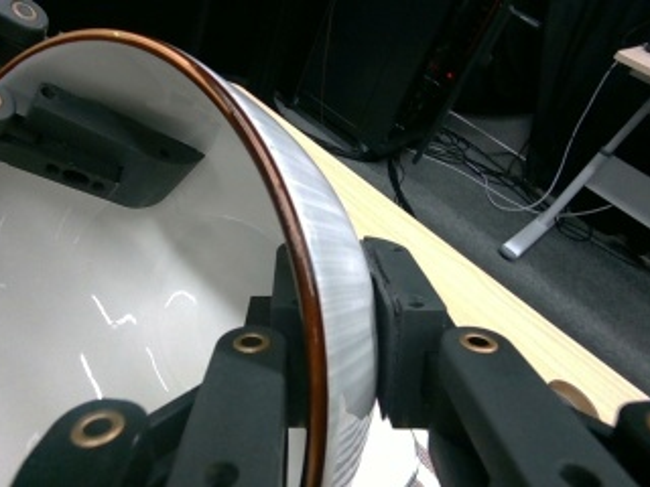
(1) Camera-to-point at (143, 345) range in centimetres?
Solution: Approx. 14.7 cm
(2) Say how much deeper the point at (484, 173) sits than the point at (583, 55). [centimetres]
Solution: Approx. 40.6 cm
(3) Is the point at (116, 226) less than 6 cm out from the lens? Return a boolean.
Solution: False
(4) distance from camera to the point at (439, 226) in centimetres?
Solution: Approx. 169.5 cm
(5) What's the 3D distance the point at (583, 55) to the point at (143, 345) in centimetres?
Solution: Approx. 200.6 cm
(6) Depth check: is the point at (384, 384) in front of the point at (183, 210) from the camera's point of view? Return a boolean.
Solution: True
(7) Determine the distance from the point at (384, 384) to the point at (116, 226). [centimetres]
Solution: Approx. 11.0 cm
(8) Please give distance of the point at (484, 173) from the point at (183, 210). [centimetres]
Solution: Approx. 214.7 cm
